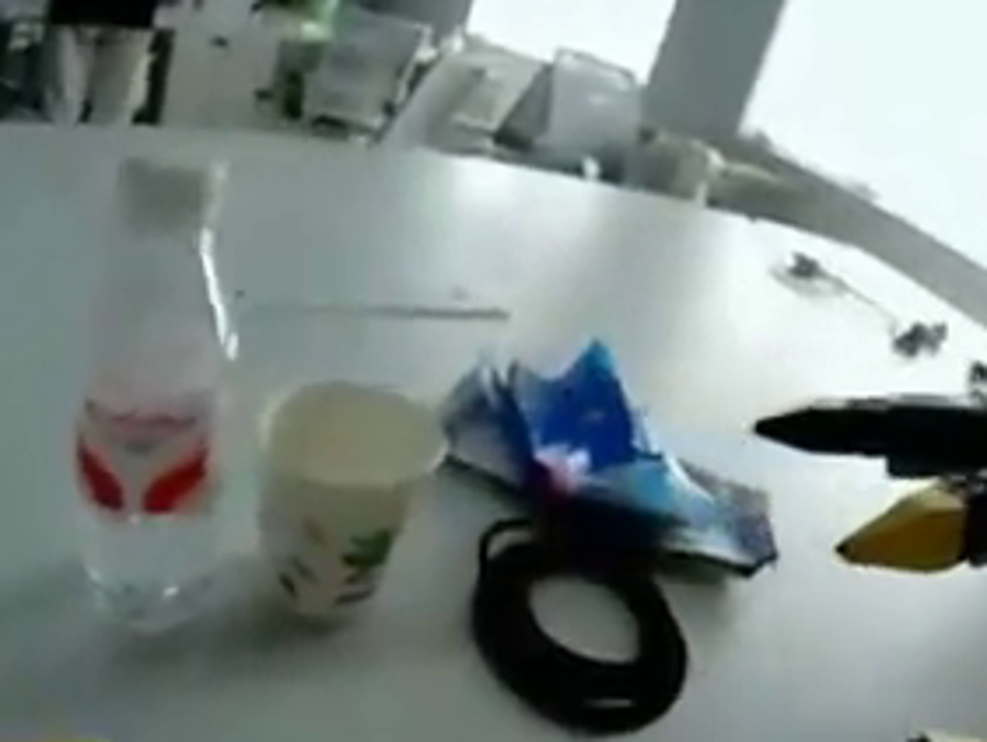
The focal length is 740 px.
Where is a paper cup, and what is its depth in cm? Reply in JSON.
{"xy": [341, 502], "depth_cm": 25.5}
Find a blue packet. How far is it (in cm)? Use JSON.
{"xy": [589, 446], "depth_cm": 43.1}
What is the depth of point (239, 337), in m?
0.478
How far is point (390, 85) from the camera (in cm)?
294.6
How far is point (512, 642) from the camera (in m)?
0.310
